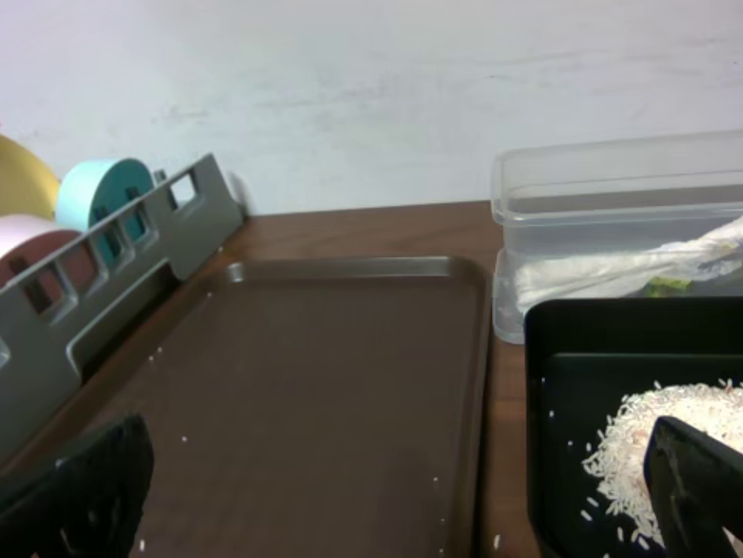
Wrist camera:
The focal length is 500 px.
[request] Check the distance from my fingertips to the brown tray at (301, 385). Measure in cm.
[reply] 28.7 cm
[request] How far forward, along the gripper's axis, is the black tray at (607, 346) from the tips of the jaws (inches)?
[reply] 8.8 in
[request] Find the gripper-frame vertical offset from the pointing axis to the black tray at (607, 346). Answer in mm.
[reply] 116 mm down
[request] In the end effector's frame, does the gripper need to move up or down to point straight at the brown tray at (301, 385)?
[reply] down
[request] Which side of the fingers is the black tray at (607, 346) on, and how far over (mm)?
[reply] 147 mm right
